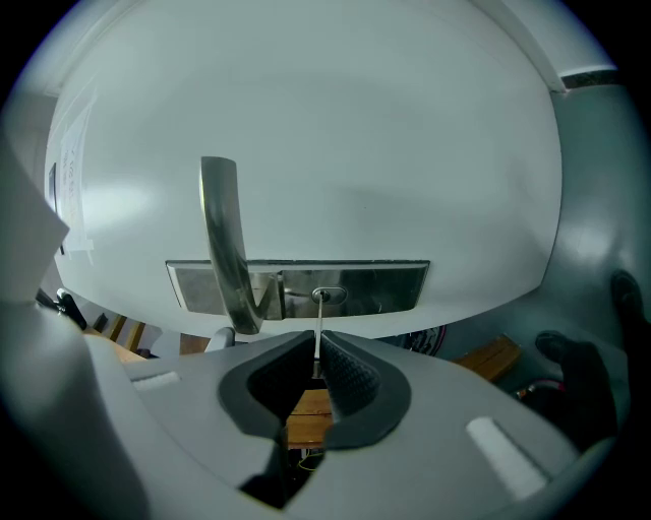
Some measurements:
### how far away is the spot at (269, 166) from the steel lock plate at pixel (376, 286)
Roughly is fine.
17 cm

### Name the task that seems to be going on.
Using a key in a door lock.

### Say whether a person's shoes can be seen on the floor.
Yes, on the right side.

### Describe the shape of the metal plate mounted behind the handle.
A long, narrow rectangle.

